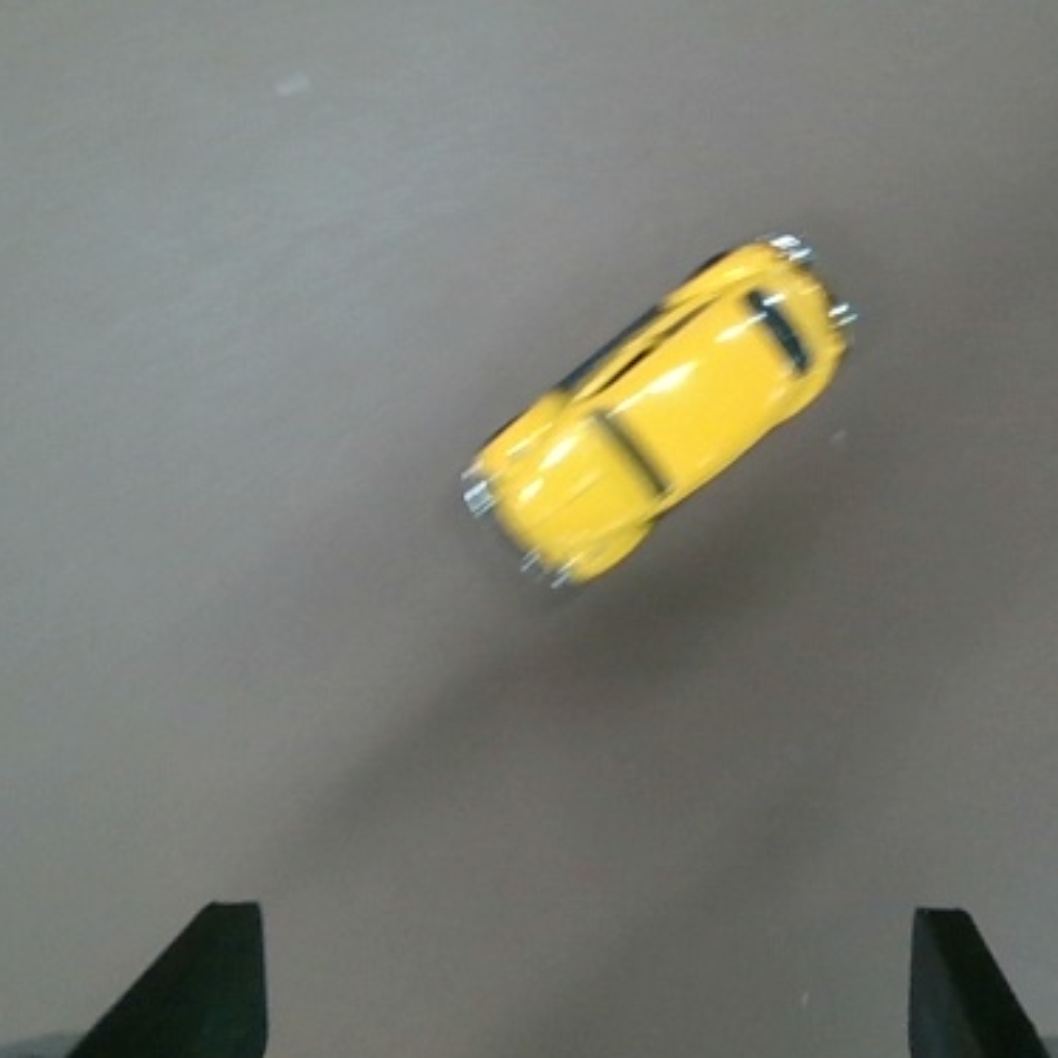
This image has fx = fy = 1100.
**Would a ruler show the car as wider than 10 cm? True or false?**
False.

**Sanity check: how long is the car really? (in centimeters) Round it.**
11 cm.

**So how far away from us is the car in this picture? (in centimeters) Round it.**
29 cm.

